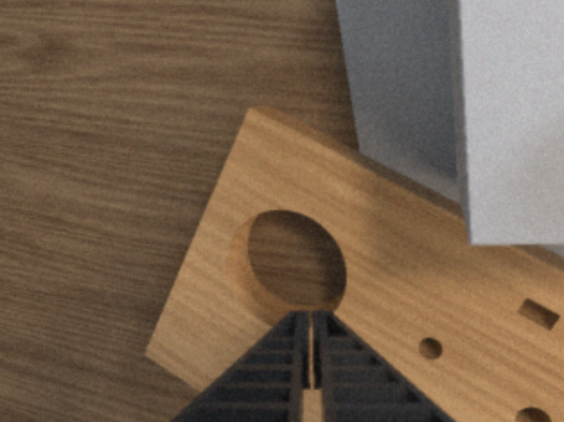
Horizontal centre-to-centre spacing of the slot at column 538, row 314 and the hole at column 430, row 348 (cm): 3.5
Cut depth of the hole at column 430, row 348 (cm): 1.2
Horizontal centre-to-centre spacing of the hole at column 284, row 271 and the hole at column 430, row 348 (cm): 5.4
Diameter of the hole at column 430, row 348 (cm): 0.8
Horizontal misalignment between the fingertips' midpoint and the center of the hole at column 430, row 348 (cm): 3.6
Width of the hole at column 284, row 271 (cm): 4.4
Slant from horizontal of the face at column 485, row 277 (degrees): 0
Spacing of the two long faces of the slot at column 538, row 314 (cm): 0.6
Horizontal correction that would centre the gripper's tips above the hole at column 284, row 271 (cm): 1.8
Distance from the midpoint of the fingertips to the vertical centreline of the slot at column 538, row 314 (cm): 6.5
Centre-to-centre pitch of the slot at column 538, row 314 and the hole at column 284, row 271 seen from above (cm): 8.0
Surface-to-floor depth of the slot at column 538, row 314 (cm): 0.6
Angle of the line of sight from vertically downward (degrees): 23
